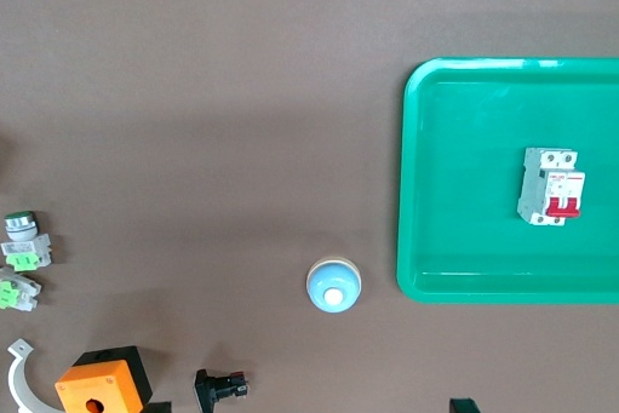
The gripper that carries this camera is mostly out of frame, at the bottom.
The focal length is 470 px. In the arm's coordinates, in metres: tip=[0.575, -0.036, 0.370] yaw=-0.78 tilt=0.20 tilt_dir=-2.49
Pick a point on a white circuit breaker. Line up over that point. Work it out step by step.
White circuit breaker: pixel (552, 182)
Spot straight below the gripper: (338, 186)
Error right in the image ≈ 0.210 m
Error up in the image ≈ 0.015 m
Image right, in the arm's axes = (cos(yaw), sin(yaw)) = (cos(-0.78), sin(-0.78)) = (0.711, -0.703)
Image up, in the arm's axes = (-sin(yaw), cos(yaw)) = (0.703, 0.711)
Move = error right * image right + error up * image up = 0.210 * (0.711, -0.703) + 0.015 * (0.703, 0.711) = (0.160, -0.137) m
Target = tip + move = (0.575, -0.036) + (0.160, -0.137) = (0.735, -0.173) m
Distance to move = sqrt(0.160^2 + (-0.137)^2) = 0.211 m
Lined up to begin with (within 0.02 m)? 0.211 >= 0.02, so no
